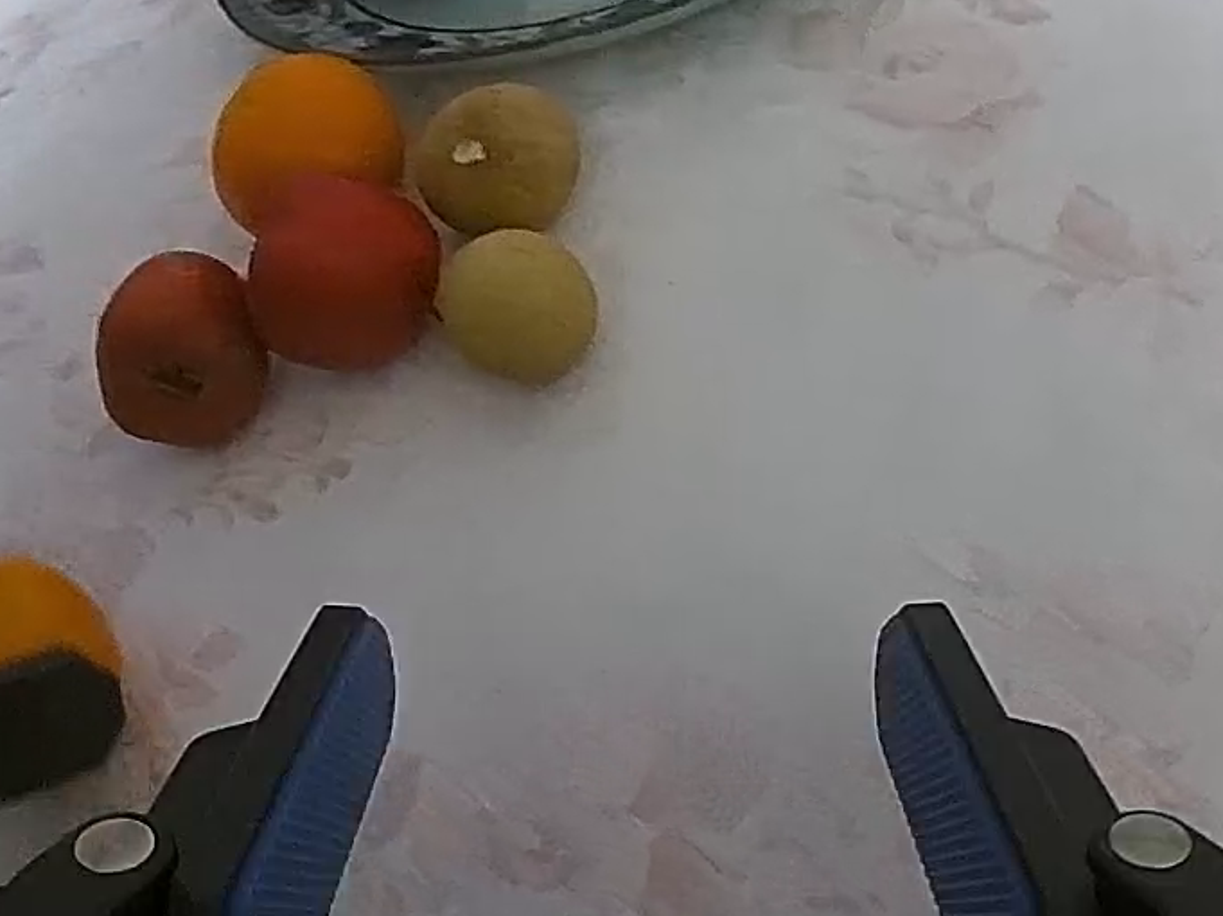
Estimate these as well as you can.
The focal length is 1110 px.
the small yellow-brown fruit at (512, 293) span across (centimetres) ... 2.4
